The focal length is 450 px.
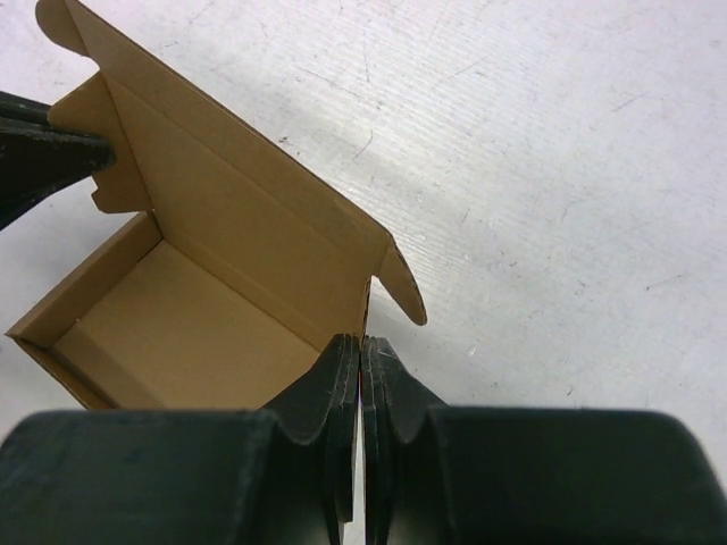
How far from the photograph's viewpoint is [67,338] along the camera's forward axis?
0.22m

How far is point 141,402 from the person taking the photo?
217mm

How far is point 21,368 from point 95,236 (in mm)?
84

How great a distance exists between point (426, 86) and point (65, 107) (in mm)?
176

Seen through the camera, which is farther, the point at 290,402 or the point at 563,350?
the point at 563,350

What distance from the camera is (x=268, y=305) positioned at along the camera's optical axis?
21.3 cm

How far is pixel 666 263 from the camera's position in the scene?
0.23m

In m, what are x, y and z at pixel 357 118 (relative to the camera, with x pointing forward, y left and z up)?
(0.251, 0.002, 0.086)

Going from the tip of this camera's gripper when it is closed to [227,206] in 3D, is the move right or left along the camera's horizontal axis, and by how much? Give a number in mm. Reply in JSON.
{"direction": "left", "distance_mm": 46}

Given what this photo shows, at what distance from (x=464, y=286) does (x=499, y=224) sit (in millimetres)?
39

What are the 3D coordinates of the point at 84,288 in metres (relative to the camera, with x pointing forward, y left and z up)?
(0.213, 0.133, -0.009)

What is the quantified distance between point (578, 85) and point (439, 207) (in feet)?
0.34

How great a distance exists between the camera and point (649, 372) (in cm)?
22.7

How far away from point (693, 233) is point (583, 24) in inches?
5.12

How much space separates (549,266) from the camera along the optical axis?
236 mm

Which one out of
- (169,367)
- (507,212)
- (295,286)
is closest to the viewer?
(295,286)

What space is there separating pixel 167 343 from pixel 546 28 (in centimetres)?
26.6

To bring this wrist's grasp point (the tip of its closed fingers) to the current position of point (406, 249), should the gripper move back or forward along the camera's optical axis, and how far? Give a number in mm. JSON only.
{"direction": "forward", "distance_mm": 92}

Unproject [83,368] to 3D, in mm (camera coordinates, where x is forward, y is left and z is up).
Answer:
(216, 135, -47)

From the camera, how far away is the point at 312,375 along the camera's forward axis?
101 mm

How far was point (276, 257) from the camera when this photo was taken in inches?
6.50

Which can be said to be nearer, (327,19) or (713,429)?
(713,429)

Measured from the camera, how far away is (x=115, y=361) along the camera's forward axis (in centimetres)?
21.8

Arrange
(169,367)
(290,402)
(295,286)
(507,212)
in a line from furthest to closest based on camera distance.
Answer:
(507,212)
(169,367)
(295,286)
(290,402)

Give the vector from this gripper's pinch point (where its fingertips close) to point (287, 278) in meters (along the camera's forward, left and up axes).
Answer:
(0.024, 0.025, 0.016)

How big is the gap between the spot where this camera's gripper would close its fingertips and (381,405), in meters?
0.07
